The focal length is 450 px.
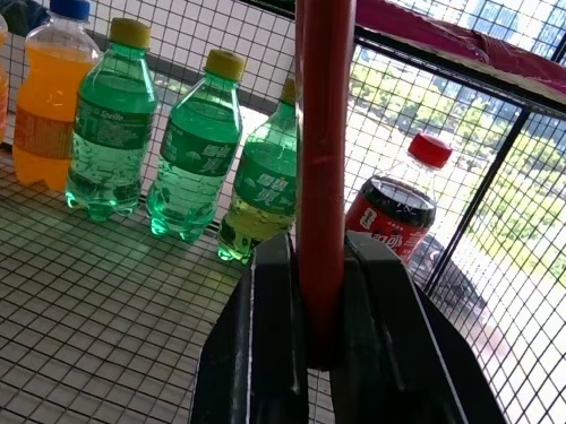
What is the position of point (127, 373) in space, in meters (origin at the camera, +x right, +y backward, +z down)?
(-0.086, -0.244, 0.089)

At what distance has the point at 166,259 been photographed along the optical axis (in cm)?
35.7

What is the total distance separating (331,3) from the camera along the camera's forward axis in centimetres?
6.4

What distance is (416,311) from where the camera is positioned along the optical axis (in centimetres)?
6.7

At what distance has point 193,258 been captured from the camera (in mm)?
371

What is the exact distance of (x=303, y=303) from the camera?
72 mm

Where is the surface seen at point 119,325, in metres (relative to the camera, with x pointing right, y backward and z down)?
(-0.102, -0.275, 0.070)

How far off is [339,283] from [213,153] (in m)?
0.29

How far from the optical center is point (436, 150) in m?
0.32

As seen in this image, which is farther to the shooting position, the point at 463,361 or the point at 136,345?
the point at 136,345

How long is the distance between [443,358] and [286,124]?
0.29 m

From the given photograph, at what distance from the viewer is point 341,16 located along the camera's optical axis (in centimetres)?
6.5

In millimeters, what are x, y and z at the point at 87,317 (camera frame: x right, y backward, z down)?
(-120, -271, 65)

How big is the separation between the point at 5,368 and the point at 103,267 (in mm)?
107

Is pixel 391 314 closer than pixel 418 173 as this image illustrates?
Yes

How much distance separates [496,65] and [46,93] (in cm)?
32.0

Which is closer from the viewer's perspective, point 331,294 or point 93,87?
point 331,294

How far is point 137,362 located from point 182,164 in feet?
0.50

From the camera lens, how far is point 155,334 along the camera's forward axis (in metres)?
0.28

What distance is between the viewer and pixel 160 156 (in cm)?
35.7

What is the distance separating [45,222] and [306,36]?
1.103ft
